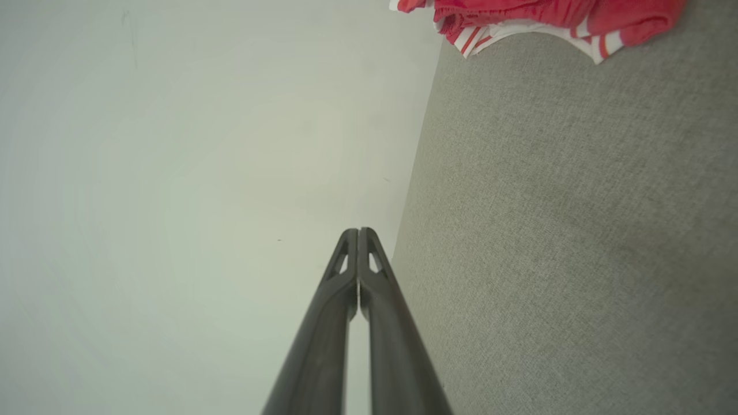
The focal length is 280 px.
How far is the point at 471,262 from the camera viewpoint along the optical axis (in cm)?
25.3

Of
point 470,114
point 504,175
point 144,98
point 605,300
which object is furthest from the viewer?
point 144,98

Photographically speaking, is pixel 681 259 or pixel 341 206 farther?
pixel 341 206

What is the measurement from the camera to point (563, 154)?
166 millimetres

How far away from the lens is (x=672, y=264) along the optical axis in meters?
0.111

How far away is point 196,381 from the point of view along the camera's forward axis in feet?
3.011

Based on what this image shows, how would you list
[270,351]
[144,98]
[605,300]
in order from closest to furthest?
[605,300] < [144,98] < [270,351]

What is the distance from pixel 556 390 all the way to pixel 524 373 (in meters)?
0.025

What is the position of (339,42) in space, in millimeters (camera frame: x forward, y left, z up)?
(509, 50, 298)

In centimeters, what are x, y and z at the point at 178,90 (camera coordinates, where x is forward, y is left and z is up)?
(53.0, 36.0, 22.2)

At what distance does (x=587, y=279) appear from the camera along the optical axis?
147 mm

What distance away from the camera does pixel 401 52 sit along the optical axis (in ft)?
1.711

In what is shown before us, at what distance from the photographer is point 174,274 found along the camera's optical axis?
72.3cm

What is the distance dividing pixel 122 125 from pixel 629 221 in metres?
0.767

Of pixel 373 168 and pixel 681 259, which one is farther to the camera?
pixel 373 168

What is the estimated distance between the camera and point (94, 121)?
0.546 m

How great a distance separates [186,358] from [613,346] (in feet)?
3.558

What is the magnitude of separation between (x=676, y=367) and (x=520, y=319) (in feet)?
0.286

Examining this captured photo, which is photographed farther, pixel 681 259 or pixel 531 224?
pixel 531 224

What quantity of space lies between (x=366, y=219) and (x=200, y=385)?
33.16 inches

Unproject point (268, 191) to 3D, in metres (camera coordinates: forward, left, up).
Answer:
(0.638, 0.222, 0.034)

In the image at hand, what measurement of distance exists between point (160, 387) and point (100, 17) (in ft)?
3.266

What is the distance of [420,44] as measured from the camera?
1.697 ft
